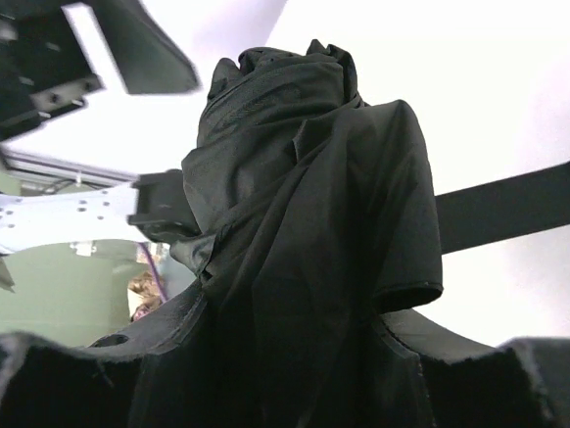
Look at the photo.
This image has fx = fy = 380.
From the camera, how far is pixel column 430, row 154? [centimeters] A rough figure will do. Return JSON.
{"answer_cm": 29}

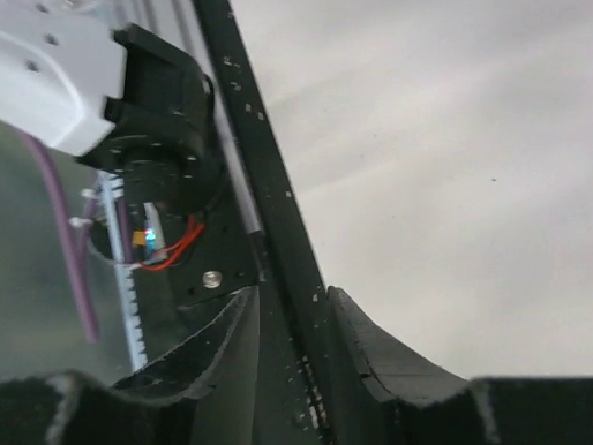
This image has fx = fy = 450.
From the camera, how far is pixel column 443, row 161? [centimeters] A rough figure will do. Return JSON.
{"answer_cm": 37}

